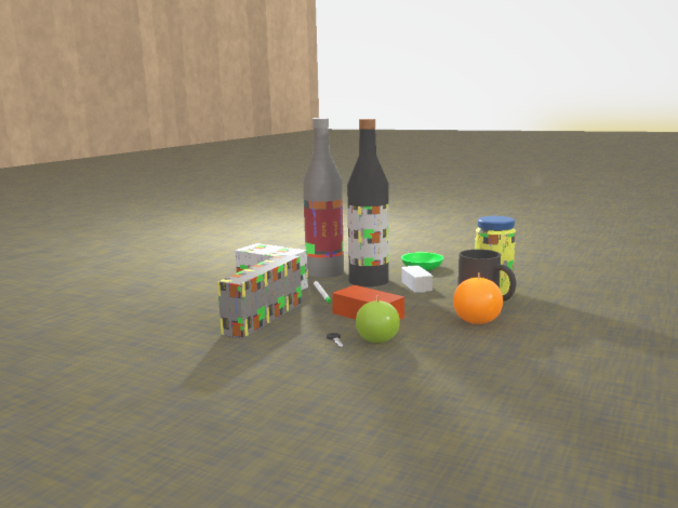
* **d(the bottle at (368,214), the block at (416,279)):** 145 millimetres
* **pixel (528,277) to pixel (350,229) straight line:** 355 millimetres
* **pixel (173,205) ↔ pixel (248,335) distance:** 1259 millimetres
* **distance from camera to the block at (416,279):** 1153 millimetres
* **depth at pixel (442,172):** 2817 millimetres
